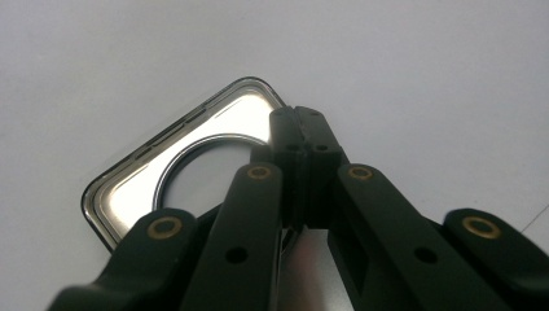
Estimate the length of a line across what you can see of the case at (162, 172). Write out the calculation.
Physical span: about 8.8 cm
Edges: (89, 224), (276, 93)
Apparent span = sqrt((276 - 89)^2 + (224 - 93)^2) = 228 px
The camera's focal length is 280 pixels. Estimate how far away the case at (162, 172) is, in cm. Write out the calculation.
Depth = focal length * physical span / apparent span = 280 * 8.8 / 228 = 10.8 cm
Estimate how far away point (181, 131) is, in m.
0.11
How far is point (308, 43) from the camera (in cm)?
12.5
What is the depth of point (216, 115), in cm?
11.5
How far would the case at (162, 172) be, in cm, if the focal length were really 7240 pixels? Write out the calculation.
Depth = focal length * physical span / apparent span = 7240 * 8.8 / 228 = 279.4 cm
